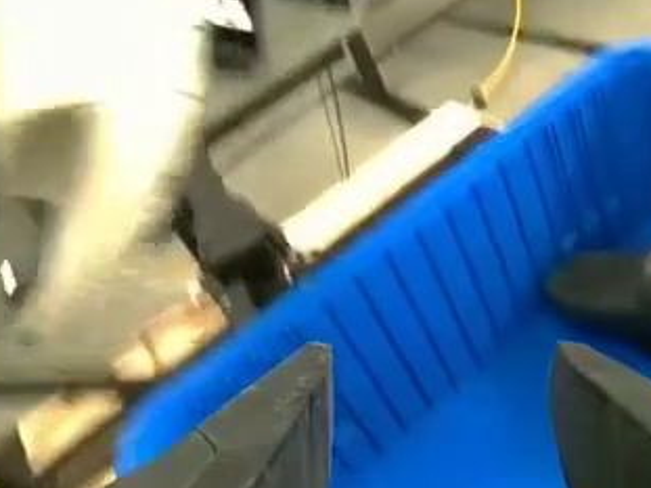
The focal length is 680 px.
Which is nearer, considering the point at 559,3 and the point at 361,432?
the point at 361,432

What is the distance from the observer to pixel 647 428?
0.236 ft

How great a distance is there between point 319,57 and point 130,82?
963mm

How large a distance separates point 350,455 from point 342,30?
2.508 feet

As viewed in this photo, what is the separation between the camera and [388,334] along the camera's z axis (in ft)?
1.914

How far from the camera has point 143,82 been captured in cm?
21.5

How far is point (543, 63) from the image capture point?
2834 mm

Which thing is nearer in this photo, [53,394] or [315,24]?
[53,394]

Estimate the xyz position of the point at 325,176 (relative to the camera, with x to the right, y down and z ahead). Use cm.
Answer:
(0.9, -27.5, 281.5)

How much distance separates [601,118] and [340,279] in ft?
0.973

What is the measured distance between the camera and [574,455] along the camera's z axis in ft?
0.304

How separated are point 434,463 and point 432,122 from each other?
2.016 ft

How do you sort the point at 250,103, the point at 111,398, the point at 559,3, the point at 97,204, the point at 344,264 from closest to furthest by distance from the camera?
the point at 97,204
the point at 344,264
the point at 111,398
the point at 250,103
the point at 559,3

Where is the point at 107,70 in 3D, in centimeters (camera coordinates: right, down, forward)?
(-6.5, -5.3, 21.3)

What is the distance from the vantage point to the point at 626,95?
0.618 meters

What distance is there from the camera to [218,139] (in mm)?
1100

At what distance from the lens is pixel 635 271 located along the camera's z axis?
1.905 feet

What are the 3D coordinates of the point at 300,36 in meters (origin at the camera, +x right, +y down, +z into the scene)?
(-0.040, -0.361, 1.196)

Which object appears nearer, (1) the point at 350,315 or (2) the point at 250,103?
(1) the point at 350,315

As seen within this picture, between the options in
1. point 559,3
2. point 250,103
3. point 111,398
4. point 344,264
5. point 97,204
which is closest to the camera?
point 97,204

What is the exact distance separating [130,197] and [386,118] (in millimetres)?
2836

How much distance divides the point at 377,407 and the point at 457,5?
3.372 metres

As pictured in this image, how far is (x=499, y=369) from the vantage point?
65.0cm
